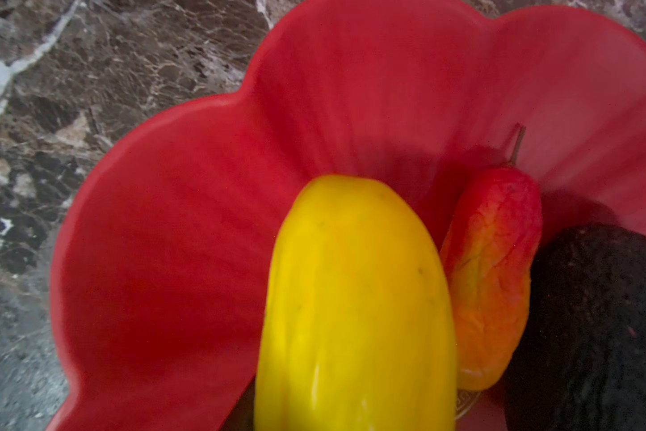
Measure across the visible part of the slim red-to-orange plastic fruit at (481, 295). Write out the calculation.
True size: about 7.6 cm
Edge pixels: (467, 389), (503, 165)
Size in pixels = sqrt((503 - 467)^2 + (389 - 165)^2) = 227 px
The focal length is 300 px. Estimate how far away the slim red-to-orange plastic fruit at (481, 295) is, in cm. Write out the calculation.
Distance from the camera = focal length * true size / size in pixels = 300 * 7.6 / 227 = 10.0 cm
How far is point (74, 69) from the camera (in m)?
0.138
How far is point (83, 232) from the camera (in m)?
0.084
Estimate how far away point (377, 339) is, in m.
0.064
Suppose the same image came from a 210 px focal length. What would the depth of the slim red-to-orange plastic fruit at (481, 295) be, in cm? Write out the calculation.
Distance from the camera = focal length * true size / size in pixels = 210 * 7.6 / 227 = 7.0 cm
